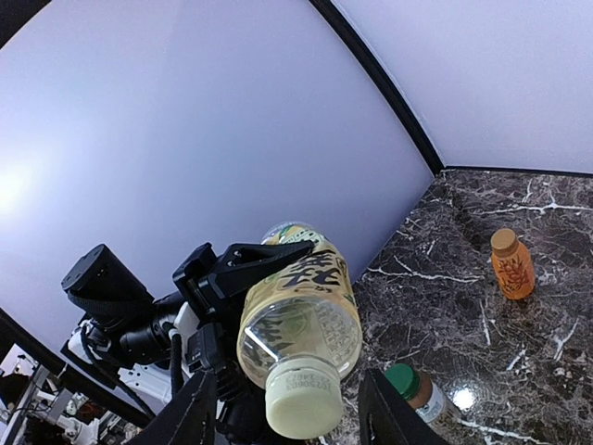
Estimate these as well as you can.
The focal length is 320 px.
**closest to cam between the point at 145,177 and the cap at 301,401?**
The cap at 301,401.

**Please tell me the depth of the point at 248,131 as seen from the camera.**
Depth: 24.8 inches.

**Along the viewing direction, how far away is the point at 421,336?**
Around 19.3 inches.

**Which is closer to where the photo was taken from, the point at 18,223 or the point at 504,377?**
The point at 504,377, I think.

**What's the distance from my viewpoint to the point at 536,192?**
It's 19.6 inches away.

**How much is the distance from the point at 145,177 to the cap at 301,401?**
roughly 22.0 inches

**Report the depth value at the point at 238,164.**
Its depth is about 24.8 inches.

